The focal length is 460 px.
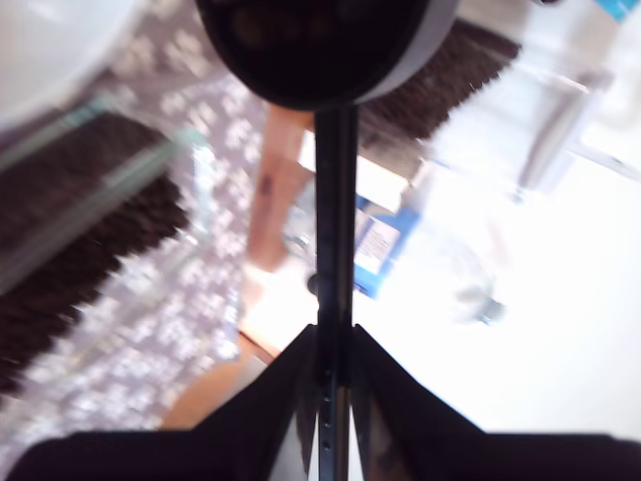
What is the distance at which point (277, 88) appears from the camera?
8.2cm

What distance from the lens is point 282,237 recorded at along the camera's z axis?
27.98 inches

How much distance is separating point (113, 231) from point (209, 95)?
13.6cm

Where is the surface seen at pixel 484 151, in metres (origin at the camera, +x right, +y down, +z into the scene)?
(0.219, -0.119, 0.610)

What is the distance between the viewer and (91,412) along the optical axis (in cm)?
44.6

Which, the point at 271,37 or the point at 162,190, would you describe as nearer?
the point at 271,37

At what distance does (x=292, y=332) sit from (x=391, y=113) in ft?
1.570

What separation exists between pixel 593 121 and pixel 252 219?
42.7cm

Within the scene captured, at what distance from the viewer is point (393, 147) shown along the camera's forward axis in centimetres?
58.5

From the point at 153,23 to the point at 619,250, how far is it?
0.614 m

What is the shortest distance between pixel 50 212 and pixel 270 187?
0.379 metres

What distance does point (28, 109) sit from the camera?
0.223 m

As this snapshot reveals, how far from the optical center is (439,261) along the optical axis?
2.277ft

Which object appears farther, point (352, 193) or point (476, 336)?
point (476, 336)

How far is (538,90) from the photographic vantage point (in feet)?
1.812

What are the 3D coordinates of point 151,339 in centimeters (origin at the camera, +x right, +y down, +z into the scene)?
(-17.6, 10.3, 48.2)

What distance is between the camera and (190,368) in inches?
24.79

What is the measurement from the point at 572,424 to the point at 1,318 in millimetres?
838

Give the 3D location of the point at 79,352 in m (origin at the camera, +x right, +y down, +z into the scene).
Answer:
(-0.195, 0.091, 0.375)

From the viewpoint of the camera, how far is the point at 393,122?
53.2 cm

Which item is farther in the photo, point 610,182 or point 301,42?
point 610,182

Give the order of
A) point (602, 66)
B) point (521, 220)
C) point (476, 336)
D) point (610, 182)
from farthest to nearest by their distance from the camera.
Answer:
point (476, 336) > point (521, 220) > point (610, 182) > point (602, 66)

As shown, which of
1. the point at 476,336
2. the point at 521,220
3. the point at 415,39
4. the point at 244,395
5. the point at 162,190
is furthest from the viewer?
the point at 476,336
